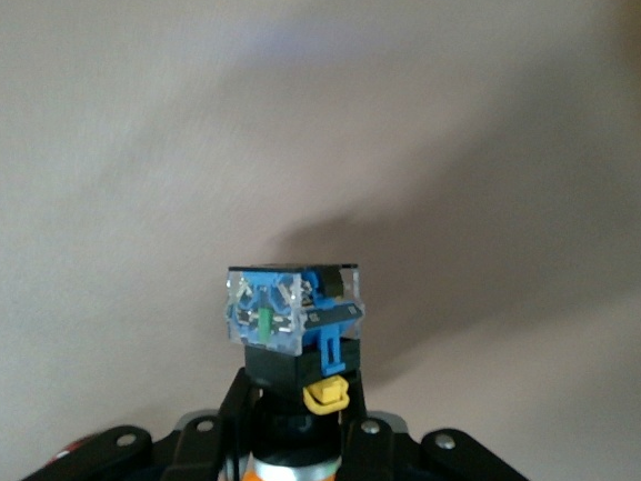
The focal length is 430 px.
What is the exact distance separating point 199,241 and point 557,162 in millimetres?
139

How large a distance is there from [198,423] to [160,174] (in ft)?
0.299

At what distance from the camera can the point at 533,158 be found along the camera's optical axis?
0.155m

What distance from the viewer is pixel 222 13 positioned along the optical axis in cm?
14.4

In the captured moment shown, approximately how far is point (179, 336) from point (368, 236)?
0.092 meters

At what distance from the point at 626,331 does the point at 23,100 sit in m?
0.253

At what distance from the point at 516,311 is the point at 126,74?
17.5 centimetres

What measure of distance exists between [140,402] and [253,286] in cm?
10.8

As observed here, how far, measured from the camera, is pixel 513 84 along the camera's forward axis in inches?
5.78

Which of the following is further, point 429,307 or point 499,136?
point 429,307

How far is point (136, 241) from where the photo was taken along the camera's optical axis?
0.172m

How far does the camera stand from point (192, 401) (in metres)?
0.196

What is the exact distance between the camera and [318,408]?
0.125 m

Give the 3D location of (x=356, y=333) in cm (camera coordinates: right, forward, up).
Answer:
(1.2, 14.0, -3.0)

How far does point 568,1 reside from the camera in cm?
13.8

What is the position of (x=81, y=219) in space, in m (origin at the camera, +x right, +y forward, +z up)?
(-0.094, 0.170, 0.008)

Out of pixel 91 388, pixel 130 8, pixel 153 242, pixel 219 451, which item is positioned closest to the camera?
pixel 219 451

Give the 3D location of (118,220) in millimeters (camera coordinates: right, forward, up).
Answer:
(-79, 170, 8)

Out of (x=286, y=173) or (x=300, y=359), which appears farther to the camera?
(x=286, y=173)

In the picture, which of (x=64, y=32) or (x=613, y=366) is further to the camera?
(x=613, y=366)

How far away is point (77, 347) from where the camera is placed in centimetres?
19.0

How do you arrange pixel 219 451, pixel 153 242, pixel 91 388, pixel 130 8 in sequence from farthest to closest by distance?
pixel 91 388, pixel 153 242, pixel 130 8, pixel 219 451

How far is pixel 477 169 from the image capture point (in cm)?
15.7
